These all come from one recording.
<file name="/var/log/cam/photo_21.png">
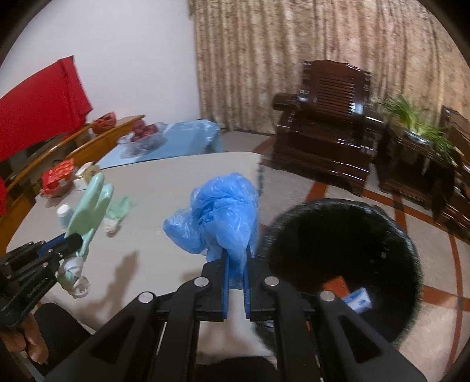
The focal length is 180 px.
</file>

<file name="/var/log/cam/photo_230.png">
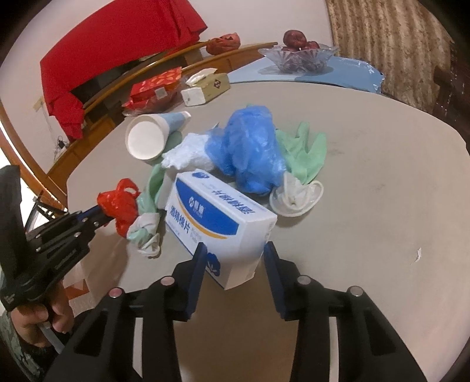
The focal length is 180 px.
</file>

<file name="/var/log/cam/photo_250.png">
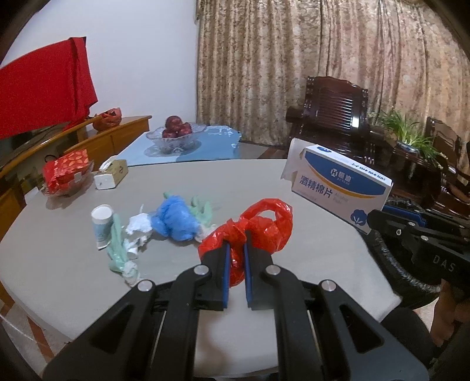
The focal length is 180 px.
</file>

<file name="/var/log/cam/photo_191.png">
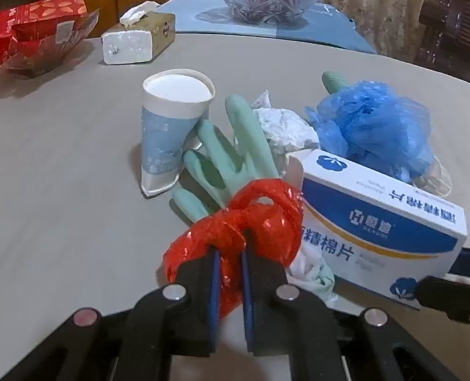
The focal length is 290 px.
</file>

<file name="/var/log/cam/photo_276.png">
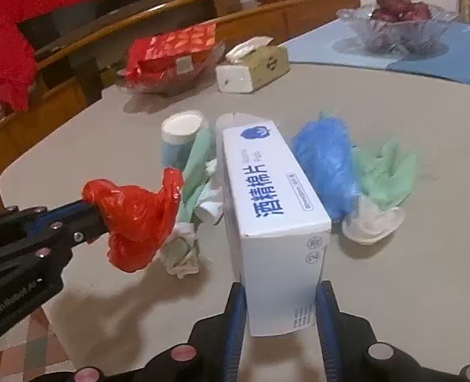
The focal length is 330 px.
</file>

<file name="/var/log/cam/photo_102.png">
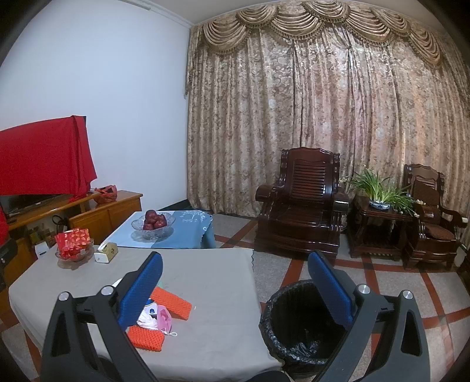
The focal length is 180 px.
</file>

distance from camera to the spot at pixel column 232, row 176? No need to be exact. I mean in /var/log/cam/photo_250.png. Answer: The depth is 56 cm.
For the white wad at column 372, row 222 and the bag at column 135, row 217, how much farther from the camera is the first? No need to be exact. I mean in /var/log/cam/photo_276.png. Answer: I'd say 5 cm.
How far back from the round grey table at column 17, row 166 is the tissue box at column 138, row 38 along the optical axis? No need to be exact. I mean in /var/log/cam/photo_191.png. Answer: Estimated 13 cm.
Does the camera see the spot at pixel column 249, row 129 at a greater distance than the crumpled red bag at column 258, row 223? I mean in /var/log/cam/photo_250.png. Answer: yes
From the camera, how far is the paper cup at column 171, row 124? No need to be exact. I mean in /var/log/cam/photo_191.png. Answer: Roughly 18 cm.
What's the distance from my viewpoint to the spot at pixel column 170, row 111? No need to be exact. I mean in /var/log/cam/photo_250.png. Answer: 206 cm, roughly.
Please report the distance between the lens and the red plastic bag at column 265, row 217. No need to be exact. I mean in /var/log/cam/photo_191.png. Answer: It's roughly 11 cm from the lens.
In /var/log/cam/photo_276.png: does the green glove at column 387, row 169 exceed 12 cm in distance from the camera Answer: yes
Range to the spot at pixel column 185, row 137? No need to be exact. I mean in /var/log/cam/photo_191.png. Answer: It's roughly 19 cm from the lens.
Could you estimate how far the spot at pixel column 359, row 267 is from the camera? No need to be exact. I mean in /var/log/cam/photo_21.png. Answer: Looks like 35 cm.
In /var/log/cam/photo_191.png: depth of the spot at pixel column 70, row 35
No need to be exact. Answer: I'd estimate 34 cm.
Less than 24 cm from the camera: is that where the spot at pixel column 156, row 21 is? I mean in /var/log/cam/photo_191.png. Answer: no
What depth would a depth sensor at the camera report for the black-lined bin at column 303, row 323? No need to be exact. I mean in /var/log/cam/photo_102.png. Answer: About 55 cm.
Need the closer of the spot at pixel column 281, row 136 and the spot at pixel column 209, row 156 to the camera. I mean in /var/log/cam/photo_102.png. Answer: The spot at pixel column 281, row 136 is closer.
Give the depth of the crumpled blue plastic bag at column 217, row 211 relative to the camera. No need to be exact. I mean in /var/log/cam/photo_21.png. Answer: Looks like 12 cm.
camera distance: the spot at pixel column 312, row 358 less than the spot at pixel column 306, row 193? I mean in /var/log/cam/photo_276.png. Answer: no
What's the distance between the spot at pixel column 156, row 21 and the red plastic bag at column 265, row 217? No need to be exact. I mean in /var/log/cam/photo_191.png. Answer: roughly 41 cm
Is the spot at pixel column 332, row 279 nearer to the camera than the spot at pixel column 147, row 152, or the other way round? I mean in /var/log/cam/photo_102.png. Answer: The nearer one is the spot at pixel column 332, row 279.
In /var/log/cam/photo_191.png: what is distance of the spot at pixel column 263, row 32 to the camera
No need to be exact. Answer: Approximately 51 cm.
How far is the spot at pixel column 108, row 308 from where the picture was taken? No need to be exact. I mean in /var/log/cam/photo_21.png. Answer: Maybe 22 cm.
